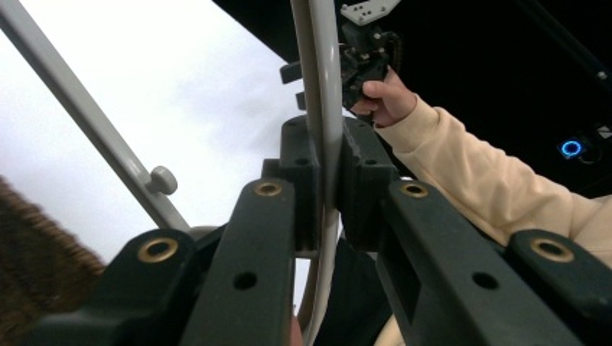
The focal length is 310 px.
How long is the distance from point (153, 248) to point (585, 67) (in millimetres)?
1468

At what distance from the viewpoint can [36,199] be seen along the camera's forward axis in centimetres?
26.2

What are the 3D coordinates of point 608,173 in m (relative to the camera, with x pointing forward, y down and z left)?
(1.221, 0.002, -1.185)

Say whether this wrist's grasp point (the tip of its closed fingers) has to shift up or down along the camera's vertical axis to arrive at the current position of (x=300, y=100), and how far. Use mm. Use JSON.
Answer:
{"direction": "up", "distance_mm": 81}

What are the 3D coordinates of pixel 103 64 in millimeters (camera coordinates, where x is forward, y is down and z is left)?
(388, -136, 253)

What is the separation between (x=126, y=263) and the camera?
59 millimetres

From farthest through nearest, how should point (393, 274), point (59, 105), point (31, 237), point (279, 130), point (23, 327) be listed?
point (279, 130) > point (59, 105) > point (23, 327) > point (31, 237) > point (393, 274)

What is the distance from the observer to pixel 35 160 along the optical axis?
0.280 meters

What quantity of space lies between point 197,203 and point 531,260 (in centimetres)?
32.8

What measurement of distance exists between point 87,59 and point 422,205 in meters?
0.448

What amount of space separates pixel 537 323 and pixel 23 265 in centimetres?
27.8

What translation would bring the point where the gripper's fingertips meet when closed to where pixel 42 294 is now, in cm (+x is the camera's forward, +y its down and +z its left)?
(11.5, 9.2, 19.4)

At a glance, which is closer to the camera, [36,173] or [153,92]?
[36,173]

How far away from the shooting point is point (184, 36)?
1.694 ft

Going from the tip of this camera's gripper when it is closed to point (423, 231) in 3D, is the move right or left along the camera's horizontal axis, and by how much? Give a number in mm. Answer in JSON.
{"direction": "right", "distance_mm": 19}

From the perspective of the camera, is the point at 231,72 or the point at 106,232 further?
the point at 231,72

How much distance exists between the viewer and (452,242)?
60mm

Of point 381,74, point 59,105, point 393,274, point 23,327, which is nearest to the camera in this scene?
point 393,274

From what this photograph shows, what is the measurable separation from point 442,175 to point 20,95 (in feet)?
1.700

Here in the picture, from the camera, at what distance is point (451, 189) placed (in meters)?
0.470

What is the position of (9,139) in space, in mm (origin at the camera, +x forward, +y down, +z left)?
(279, -31, 266)

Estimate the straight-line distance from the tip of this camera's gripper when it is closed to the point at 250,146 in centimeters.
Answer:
34.9

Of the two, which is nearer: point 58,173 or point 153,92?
point 58,173

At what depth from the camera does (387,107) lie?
0.431 m

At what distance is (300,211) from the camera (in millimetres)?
87

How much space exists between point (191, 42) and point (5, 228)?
418 millimetres

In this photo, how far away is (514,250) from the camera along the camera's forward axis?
0.062 meters
